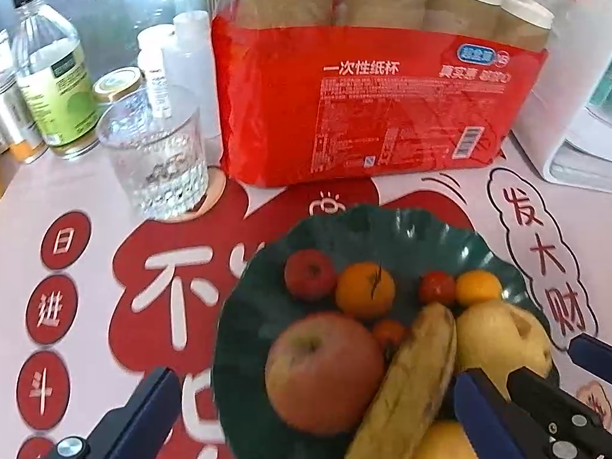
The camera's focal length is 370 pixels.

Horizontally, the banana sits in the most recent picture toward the right.
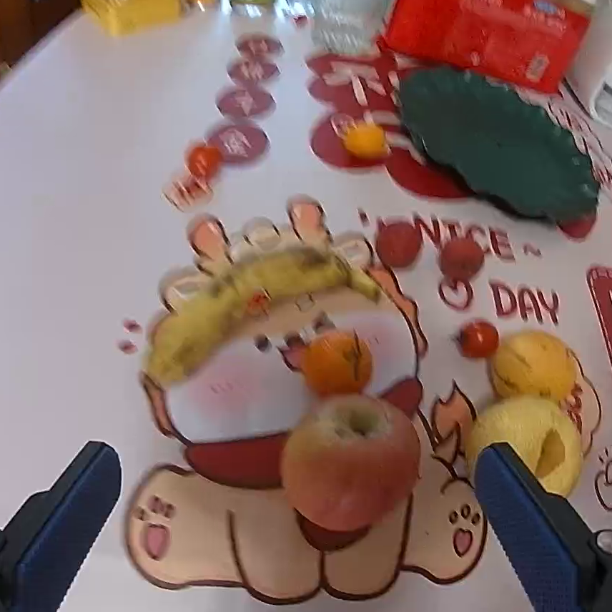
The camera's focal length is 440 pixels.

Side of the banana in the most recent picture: left.
